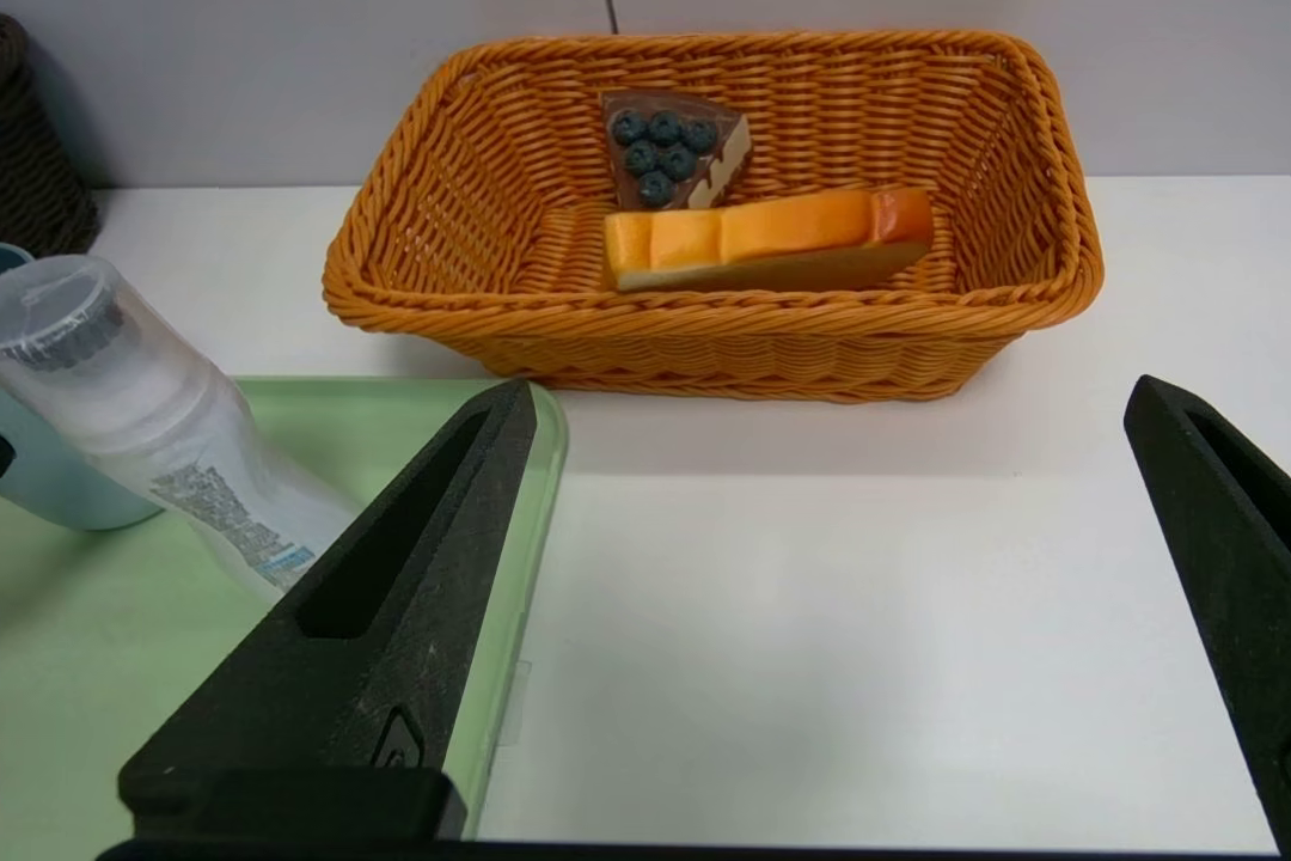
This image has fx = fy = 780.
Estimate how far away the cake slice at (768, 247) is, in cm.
27.5
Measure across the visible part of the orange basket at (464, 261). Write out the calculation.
True span ≈ 29.6 cm
Edge pixels: (343, 224), (1090, 213)
Span in the image = sqrt((1090 - 343)^2 + (224 - 213)^2) = 747 px
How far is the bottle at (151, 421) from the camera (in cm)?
21.0
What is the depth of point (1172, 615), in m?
0.289
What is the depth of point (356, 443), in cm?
35.6
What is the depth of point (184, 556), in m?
0.325
